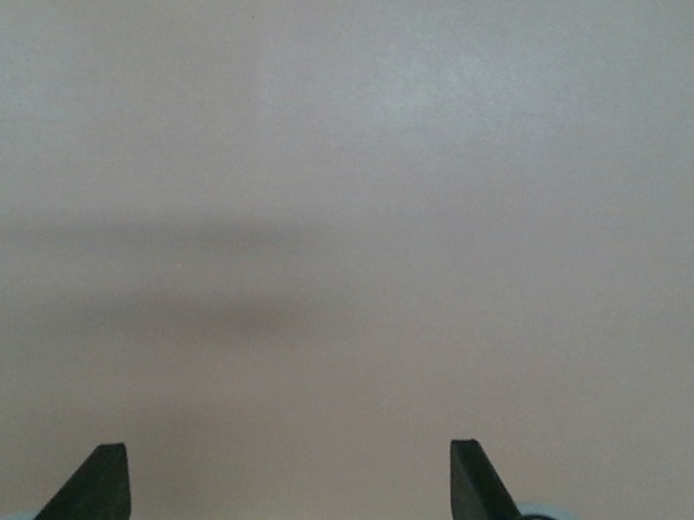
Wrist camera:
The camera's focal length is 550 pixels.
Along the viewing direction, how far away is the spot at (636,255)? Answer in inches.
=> About 23.8 in.
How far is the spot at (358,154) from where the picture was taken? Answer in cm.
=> I'd estimate 58.1 cm.
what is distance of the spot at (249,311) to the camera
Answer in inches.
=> Close to 24.3 in.
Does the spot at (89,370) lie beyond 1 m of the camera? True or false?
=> false
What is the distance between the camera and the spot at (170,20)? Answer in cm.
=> It's 55.2 cm away.
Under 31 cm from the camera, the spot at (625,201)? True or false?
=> false
